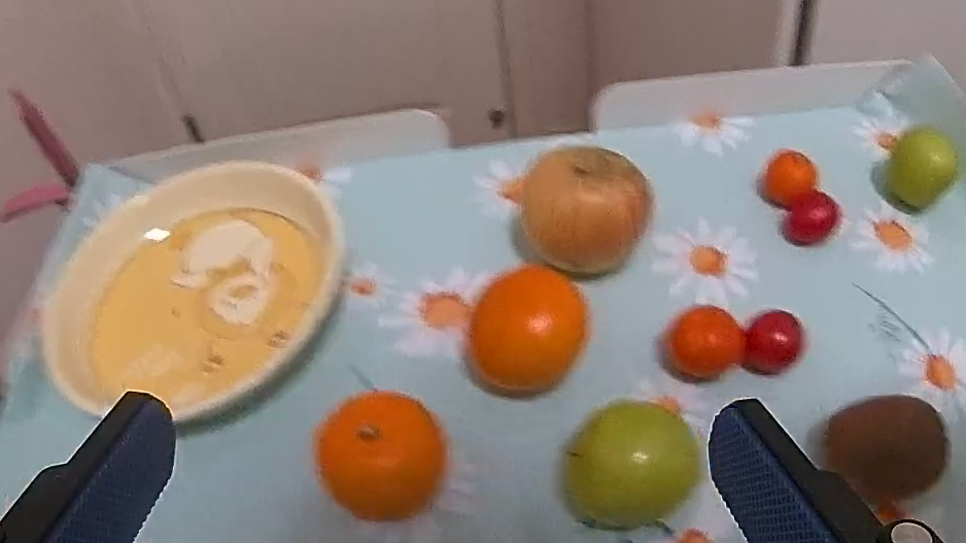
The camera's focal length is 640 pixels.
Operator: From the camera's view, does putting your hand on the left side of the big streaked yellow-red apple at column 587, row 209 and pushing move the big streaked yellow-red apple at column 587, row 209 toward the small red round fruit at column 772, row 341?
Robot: yes
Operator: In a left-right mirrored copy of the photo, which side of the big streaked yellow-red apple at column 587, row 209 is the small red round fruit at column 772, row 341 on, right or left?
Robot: left
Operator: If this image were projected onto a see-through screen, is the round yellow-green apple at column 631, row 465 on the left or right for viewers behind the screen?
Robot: left
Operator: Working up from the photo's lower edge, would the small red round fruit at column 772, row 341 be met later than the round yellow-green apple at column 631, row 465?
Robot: yes
